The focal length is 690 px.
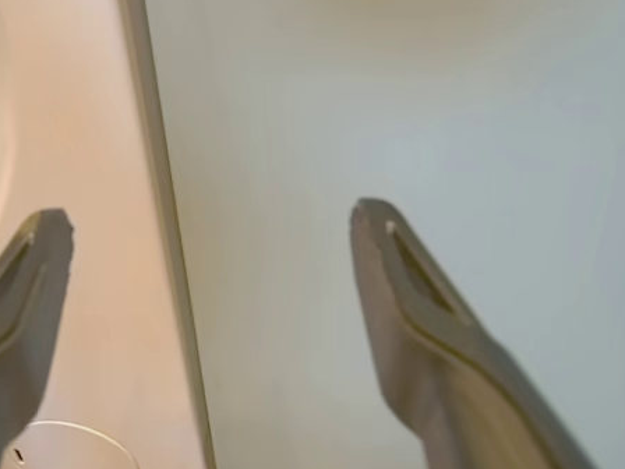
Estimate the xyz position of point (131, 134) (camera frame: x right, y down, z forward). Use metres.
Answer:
(-0.097, -0.052, 0.350)

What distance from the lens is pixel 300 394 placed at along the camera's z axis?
1.599ft

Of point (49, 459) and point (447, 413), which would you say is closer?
point (447, 413)

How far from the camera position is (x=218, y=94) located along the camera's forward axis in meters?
0.335

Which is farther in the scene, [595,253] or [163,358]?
[163,358]

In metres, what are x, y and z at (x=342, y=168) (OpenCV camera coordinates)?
(0.015, -0.035, 0.364)

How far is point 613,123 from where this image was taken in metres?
0.348

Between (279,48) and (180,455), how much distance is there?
1.162 ft

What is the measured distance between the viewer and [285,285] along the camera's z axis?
16.54 inches

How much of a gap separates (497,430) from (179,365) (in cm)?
41.8

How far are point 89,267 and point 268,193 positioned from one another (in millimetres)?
128

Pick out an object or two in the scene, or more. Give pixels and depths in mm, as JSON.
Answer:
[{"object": "cabinet", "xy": [579, 56], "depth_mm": 324}]

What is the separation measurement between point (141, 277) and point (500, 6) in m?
0.255

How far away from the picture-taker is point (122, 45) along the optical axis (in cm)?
31.6

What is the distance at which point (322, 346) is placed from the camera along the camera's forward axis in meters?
0.454

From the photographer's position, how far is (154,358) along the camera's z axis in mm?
468

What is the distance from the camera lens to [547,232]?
392mm
